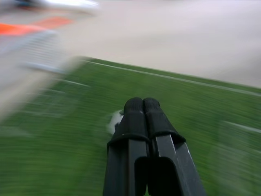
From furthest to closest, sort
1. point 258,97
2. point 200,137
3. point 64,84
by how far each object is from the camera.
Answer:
point 64,84, point 258,97, point 200,137

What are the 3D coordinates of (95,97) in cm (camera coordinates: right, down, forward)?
(-4.1, -0.1, 18.8)

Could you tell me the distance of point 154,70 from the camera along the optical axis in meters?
0.209

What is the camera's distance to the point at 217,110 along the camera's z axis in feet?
0.514

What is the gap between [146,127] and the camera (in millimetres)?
71

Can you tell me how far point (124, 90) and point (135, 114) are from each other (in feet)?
0.386

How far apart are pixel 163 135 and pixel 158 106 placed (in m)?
0.028

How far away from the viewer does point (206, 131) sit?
0.456 feet

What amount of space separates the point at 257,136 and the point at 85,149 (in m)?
0.146

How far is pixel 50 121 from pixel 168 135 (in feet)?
0.465

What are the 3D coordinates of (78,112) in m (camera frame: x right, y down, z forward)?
(-0.056, 0.015, 0.173)

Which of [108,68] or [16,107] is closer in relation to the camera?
[16,107]

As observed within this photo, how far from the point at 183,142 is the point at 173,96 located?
113 mm

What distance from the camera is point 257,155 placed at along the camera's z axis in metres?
0.121

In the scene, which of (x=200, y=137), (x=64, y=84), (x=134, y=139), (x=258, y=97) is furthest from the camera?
(x=64, y=84)

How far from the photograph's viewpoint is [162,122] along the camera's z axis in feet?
0.237

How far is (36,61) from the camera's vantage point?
0.840 feet

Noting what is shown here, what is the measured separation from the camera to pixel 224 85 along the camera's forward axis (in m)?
0.179

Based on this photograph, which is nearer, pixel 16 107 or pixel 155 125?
pixel 155 125

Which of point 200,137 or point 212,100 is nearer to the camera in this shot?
point 200,137

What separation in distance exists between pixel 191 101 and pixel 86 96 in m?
0.119

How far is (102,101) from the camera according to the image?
182 mm

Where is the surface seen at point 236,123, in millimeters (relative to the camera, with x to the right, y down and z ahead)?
(96, 22, 144)
